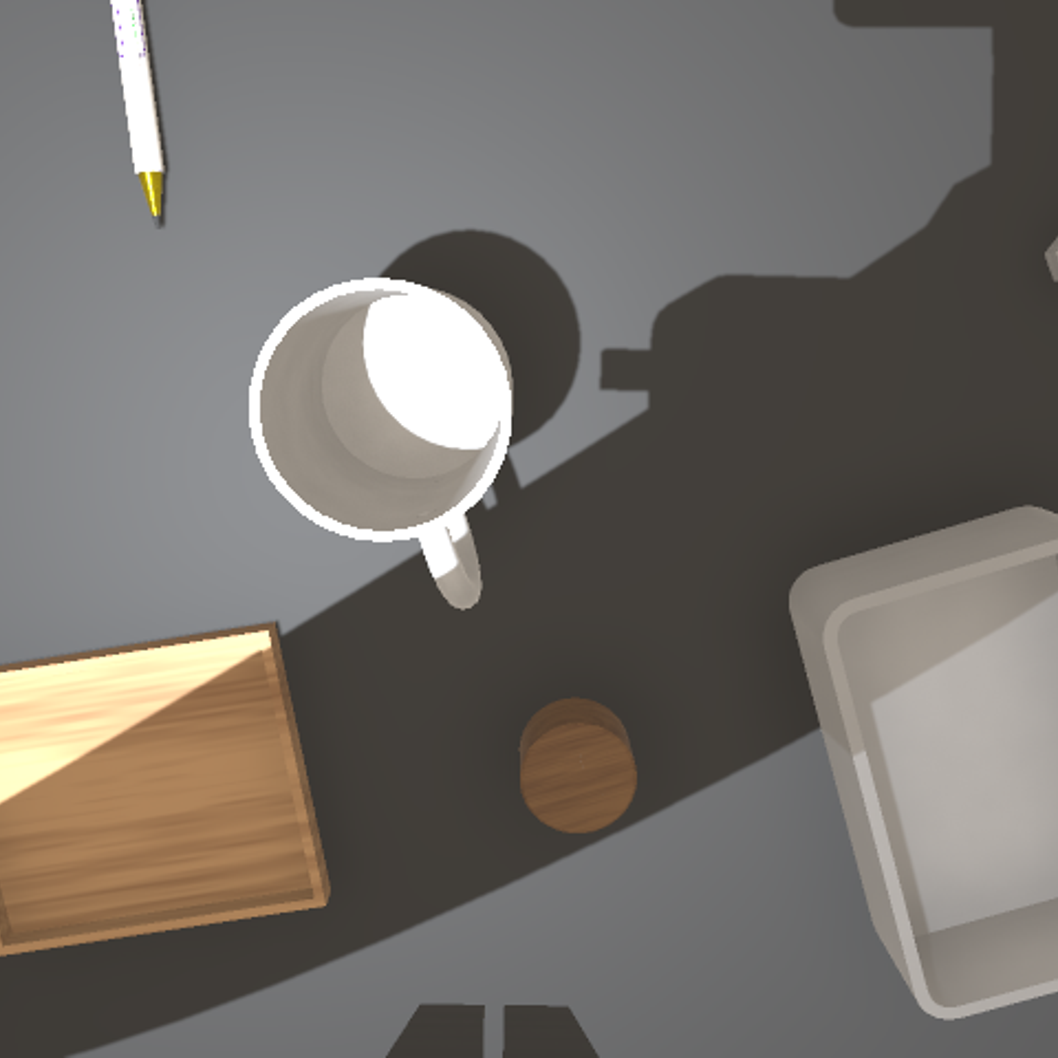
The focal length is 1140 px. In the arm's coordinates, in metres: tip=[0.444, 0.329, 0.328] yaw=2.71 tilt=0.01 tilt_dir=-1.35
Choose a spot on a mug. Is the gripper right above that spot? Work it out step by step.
Mug: pixel (386, 417)
Where the gripper would land: (508, 518)
Error right in the image ≈ -0.048 m
Error up in the image ≈ 0.040 m
Image right, in the arm's axes = (cos(yaw), sin(yaw)) = (cos(2.71), sin(2.71)) = (-0.908, 0.418)
Image up, in the arm's axes = (-sin(yaw), cos(yaw)) = (-0.418, -0.908)
Move = error right × image right + error up × image up = -0.048 × (-0.908, 0.418) + 0.040 × (-0.418, -0.908) = (0.027, -0.056) m
New position = tip + move = (0.444, 0.329) + (0.027, -0.056) = (0.471, 0.273) m
Distance to move = √(0.027² + (-0.056)²) = 0.062 m
Lined up (within 0.02 m)? 0.062 ≥ 0.02, so no
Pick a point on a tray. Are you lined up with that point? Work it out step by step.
Tray: pixel (131, 790)
Where the gripper would land: (508, 518)
Error right in the image ≈ -0.156 m
Error up in the image ≈ -0.118 m
Image right, in the arm's axes = (cos(yaw), sin(yaw)) = (cos(2.71), sin(2.71)) = (-0.908, 0.418)
Image up, in the arm's axes = (-sin(yaw), cos(yaw)) = (-0.418, -0.908)
Move = error right × image right + error up × image up = -0.156 × (-0.908, 0.418) + (-0.118) × (-0.418, -0.908) = (0.191, 0.042) m
New position = tip + move = (0.444, 0.329) + (0.191, 0.042) = (0.635, 0.371) m
Distance to move = √(0.191² + 0.042²) = 0.196 m
Lined up (within 0.02 m)? 0.196 ≥ 0.02, so no
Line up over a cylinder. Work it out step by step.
Cylinder: pixel (576, 765)
Where the gripper would land: (508, 518)
Error right in the image ≈ 0.028 m
Error up in the image ≈ -0.092 m
Image right, in the arm's axes = (cos(yaw), sin(yaw)) = (cos(2.71), sin(2.71)) = (-0.908, 0.418)
Image up, in the arm's axes = (-sin(yaw), cos(yaw)) = (-0.418, -0.908)
Move = error right × image right + error up × image up = 0.028 × (-0.908, 0.418) + (-0.092) × (-0.418, -0.908) = (0.013, 0.095) m
New position = tip + move = (0.444, 0.329) + (0.013, 0.095) = (0.457, 0.424) m
Distance to move = √(0.013² + 0.095²) = 0.096 m
Lined up to begin with (within 0.02 m)? 0.096 ≥ 0.02, so no
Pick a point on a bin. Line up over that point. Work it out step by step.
Bin: pixel (999, 759)
Where the gripper would land: (508, 518)
Error right in the image ≈ 0.207 m
Error up in the image ≈ -0.098 m
Image right, in the arm's axes = (cos(yaw), sin(yaw)) = (cos(2.71), sin(2.71)) = (-0.908, 0.418)
Image up, in the arm's axes = (-sin(yaw), cos(yaw)) = (-0.418, -0.908)
Move = error right × image right + error up × image up = 0.207 × (-0.908, 0.418) + (-0.098) × (-0.418, -0.908) = (-0.147, 0.176) m
New position = tip + move = (0.444, 0.329) + (-0.147, 0.176) = (0.297, 0.505) m
Distance to move = √((-0.147)² + 0.176²) = 0.229 m
Lined up to begin with (within 0.02 m)? 0.229 ≥ 0.02, so no
